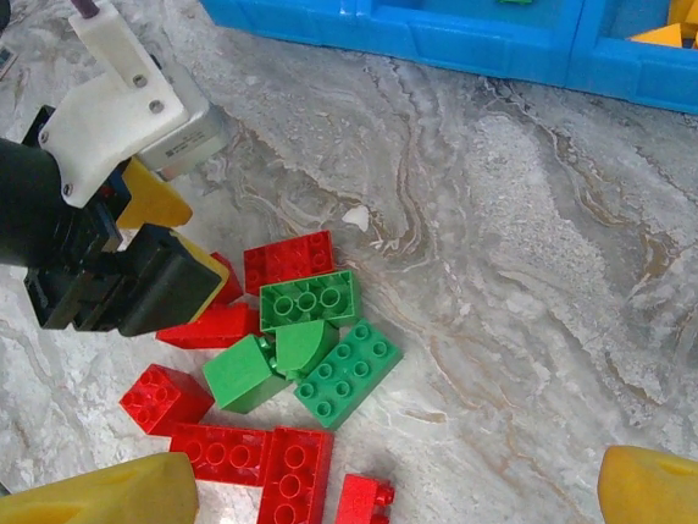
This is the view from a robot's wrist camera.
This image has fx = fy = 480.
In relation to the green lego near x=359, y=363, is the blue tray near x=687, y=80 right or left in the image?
right
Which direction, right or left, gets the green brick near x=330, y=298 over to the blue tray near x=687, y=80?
right
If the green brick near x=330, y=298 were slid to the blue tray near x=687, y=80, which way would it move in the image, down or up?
up
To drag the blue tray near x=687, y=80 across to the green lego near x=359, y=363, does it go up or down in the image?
down
